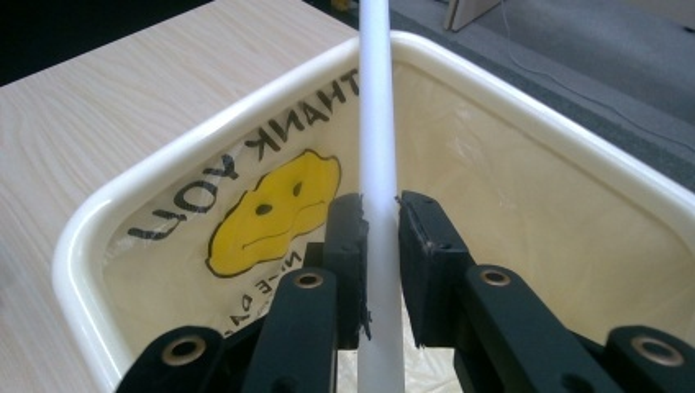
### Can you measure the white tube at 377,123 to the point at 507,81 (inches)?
58.5

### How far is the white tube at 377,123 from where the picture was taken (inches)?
4.9

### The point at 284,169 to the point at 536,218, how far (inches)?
4.5

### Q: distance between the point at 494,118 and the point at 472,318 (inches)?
4.1

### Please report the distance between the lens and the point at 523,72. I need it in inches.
56.6

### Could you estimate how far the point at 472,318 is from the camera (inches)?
2.6

